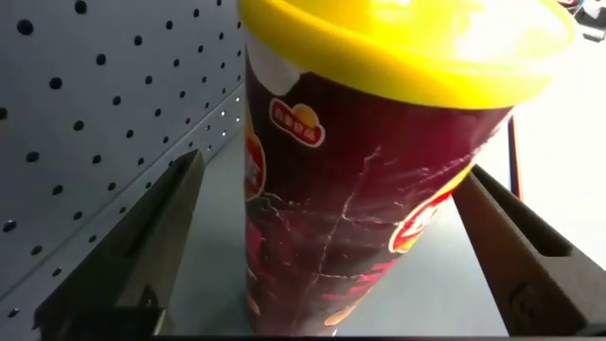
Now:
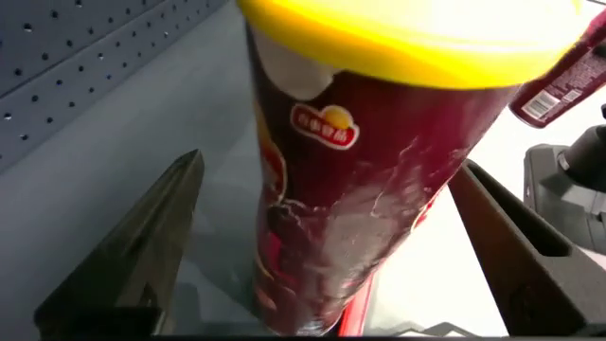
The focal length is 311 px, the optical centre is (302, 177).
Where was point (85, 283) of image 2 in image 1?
on the gripper
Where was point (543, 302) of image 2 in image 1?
on the gripper
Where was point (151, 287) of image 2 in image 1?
on the gripper
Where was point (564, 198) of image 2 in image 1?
out of view
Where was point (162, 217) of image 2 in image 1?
on the gripper
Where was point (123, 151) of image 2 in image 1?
[194, 298]
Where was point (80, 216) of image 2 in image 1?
out of view
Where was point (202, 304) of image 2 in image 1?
out of view
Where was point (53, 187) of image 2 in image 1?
out of view
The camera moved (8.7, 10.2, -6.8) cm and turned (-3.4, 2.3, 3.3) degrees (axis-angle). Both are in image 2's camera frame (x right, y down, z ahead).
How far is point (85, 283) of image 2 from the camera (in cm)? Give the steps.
Match in image 1: it moves with the camera, so can't triangulate
Depth ≈ 7.0 cm
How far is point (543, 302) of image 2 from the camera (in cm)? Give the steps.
Match in image 1: it moves with the camera, so can't triangulate
Depth ≈ 7.5 cm
